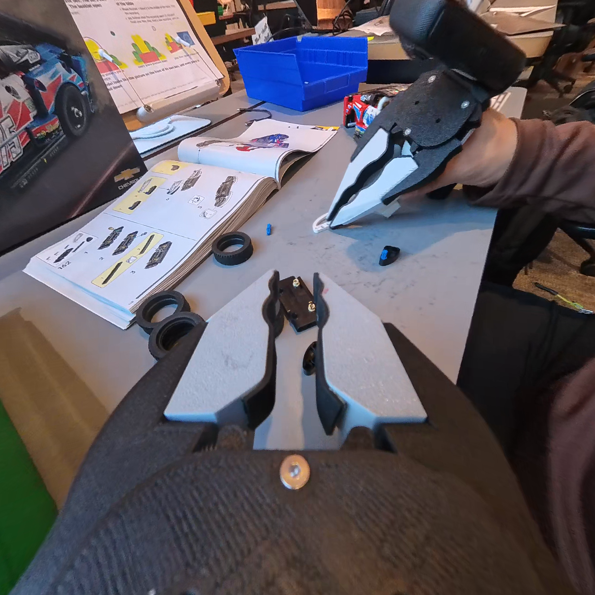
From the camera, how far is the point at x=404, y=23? 6.1 in
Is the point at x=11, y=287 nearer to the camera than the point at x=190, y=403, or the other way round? The point at x=190, y=403
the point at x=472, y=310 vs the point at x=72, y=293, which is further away The point at x=72, y=293
